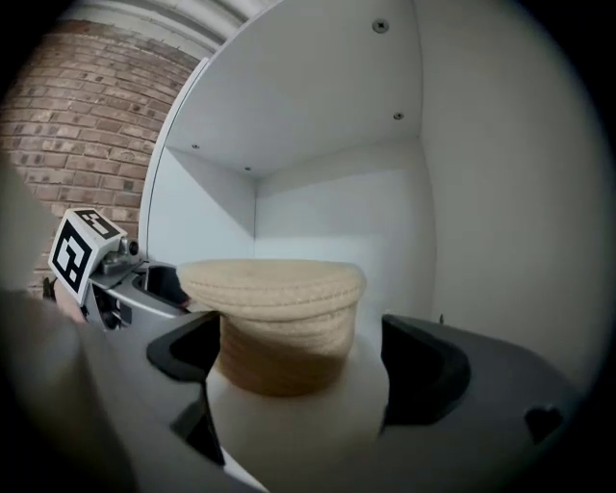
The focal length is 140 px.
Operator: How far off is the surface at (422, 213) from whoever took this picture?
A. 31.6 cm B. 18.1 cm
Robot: B. 18.1 cm
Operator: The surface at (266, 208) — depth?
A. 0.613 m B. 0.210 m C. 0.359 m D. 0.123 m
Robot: C. 0.359 m
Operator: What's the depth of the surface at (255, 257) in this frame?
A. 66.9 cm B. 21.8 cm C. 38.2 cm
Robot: C. 38.2 cm
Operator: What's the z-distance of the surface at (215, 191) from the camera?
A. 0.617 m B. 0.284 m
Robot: B. 0.284 m
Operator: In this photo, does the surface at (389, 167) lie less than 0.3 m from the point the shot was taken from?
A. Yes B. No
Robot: A. Yes
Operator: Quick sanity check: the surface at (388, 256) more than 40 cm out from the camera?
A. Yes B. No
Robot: B. No
